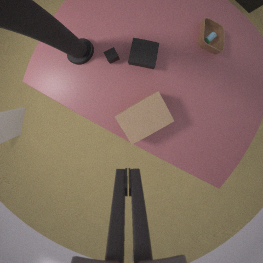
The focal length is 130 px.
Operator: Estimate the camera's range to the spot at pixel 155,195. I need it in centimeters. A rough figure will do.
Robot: The depth is 148 cm.
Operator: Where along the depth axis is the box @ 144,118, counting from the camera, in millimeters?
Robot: 322 mm, roughly.
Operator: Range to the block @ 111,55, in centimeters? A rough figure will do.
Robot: 31 cm.
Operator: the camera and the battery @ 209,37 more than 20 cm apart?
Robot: yes
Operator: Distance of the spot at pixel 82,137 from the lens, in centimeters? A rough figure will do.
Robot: Close to 130 cm.
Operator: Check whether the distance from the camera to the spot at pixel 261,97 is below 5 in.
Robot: no
